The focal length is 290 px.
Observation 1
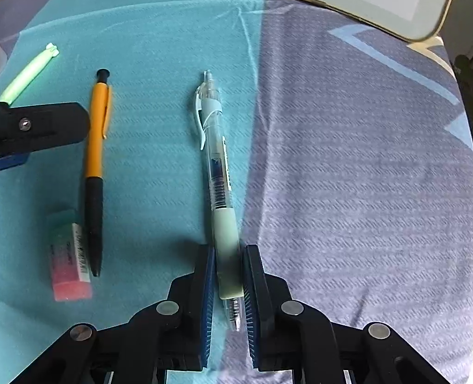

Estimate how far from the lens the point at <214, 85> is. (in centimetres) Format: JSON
{"value_cm": 16.2}
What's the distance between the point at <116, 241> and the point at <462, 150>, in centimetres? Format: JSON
{"value_cm": 21.8}
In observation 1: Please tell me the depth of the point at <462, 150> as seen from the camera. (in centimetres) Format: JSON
{"value_cm": 14.3}
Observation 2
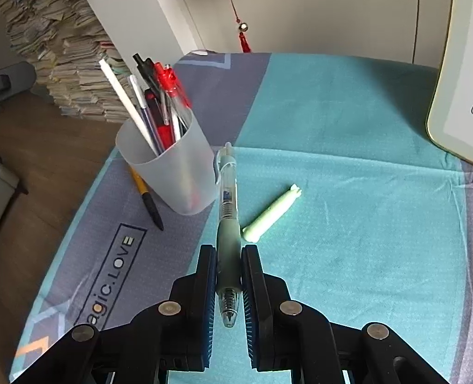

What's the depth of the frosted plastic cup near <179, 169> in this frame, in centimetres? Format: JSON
{"value_cm": 23.0}
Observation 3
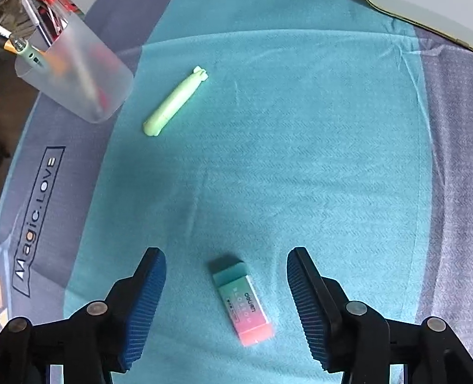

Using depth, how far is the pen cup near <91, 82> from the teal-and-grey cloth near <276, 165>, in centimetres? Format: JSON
{"value_cm": 16.5}
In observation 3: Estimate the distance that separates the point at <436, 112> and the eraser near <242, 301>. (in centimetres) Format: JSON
{"value_cm": 17.7}
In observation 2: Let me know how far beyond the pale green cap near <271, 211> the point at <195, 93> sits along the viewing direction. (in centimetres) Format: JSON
{"value_cm": 13.4}
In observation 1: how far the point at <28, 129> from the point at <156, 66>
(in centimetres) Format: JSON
{"value_cm": 11.0}
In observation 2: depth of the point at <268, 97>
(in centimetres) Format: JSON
{"value_cm": 34.8}
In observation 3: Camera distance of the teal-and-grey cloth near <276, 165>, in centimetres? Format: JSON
{"value_cm": 18.2}
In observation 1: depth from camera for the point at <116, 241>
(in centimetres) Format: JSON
{"value_cm": 13.8}
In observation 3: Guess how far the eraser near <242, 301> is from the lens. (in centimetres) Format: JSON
{"value_cm": 15.6}
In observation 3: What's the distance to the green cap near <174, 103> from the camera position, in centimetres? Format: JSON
{"value_cm": 21.0}
